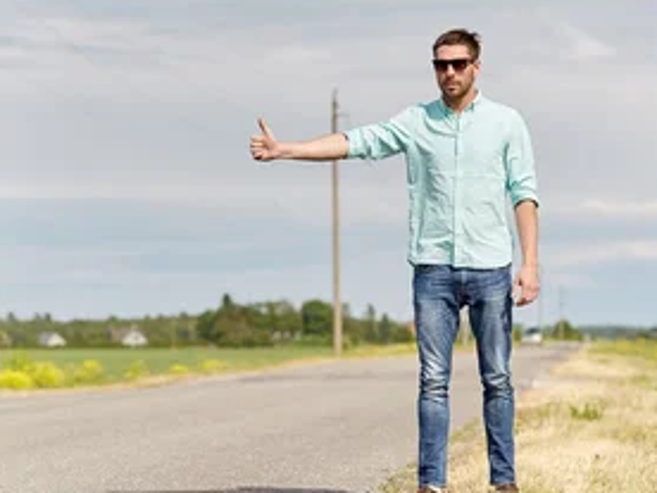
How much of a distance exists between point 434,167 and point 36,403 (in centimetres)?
1527

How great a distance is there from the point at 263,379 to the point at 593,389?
35.7 feet

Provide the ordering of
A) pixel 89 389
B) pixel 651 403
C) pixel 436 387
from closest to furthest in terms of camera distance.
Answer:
pixel 436 387, pixel 651 403, pixel 89 389

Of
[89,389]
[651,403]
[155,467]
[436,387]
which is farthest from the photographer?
[89,389]

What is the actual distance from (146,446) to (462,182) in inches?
222

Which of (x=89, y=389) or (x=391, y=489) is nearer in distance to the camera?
(x=391, y=489)

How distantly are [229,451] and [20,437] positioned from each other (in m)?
2.23

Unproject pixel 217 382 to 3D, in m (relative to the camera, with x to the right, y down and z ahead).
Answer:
(-1.82, 2.23, 36.22)

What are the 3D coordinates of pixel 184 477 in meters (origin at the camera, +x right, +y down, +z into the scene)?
(-0.85, 1.36, 12.97)

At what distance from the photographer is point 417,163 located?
11029 millimetres

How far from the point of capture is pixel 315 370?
4675 cm

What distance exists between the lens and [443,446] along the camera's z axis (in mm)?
10816

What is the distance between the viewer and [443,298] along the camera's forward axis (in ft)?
35.6

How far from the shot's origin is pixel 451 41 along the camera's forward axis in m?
10.8

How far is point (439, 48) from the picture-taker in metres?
10.9

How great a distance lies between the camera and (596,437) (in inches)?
617

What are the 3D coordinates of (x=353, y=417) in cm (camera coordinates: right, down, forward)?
(23, 161, 2087)

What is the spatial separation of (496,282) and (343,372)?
1278 inches

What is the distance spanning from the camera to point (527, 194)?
11.0m

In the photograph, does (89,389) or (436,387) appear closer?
(436,387)

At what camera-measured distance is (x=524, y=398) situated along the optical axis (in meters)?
25.7

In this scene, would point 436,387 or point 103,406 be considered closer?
point 436,387

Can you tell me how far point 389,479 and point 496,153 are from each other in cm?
262
